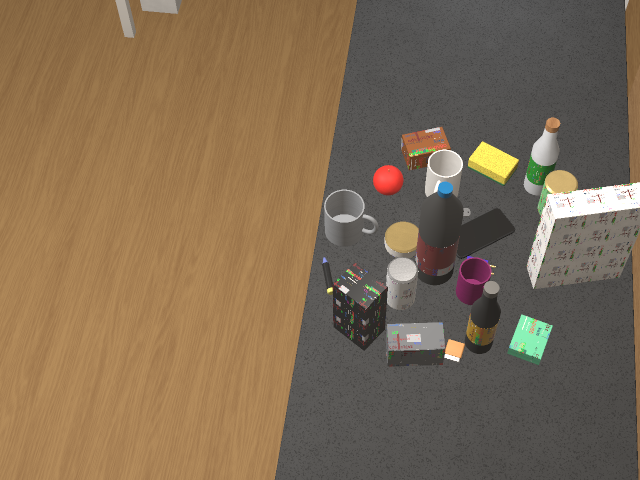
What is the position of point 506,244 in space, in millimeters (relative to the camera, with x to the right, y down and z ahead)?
(427, 10, 2321)

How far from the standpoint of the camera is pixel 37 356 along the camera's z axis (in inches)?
122.68

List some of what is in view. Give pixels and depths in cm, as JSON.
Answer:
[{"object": "box", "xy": [359, 306], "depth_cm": 203.8}, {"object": "bottle", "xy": [542, 158], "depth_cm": 227.9}]

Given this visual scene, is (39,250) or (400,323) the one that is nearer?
(400,323)

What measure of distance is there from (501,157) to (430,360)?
563 mm

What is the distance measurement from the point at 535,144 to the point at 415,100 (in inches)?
15.38

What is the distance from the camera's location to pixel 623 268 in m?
2.235

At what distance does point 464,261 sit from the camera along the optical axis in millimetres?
2193

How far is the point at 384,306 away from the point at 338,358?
162mm

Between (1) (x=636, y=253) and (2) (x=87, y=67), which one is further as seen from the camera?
(2) (x=87, y=67)

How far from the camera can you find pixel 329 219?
88.97 inches

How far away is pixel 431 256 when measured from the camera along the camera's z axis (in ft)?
7.120

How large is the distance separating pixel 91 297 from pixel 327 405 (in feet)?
4.417

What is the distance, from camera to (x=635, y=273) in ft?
8.903

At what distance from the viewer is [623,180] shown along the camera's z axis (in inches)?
94.98

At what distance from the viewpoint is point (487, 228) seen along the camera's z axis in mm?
2336

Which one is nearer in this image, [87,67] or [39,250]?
[39,250]

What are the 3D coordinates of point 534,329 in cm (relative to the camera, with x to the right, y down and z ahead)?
(45.8, 19.1, 216.9)
